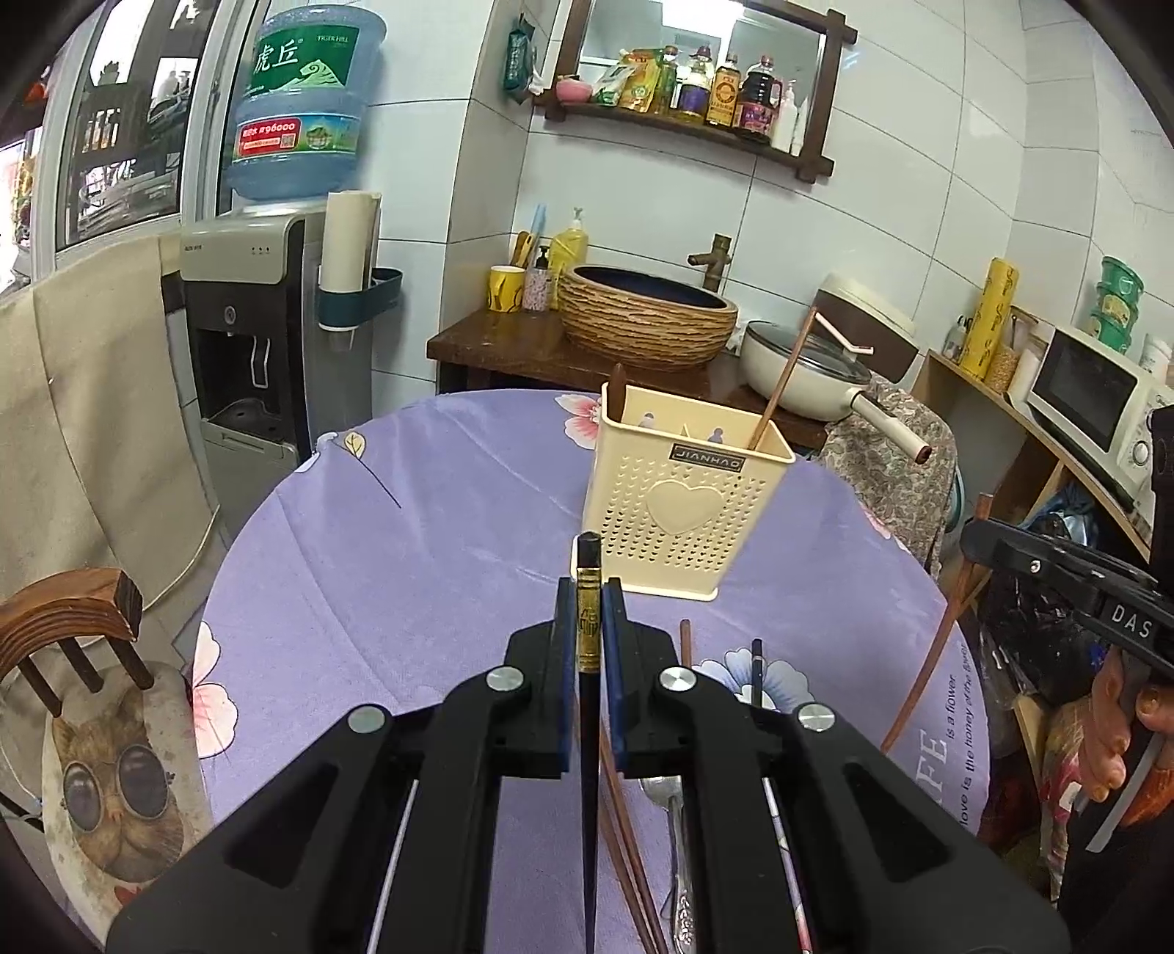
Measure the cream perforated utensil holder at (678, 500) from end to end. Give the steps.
Real size ≈ 16.6 cm
Edge pixels: (666, 595), (702, 402)
Size in pixels = √((702 − 666)² + (595 − 402)²) = 196 px
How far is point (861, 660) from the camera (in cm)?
33.1
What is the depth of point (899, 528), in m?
0.84
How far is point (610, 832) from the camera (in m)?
0.20
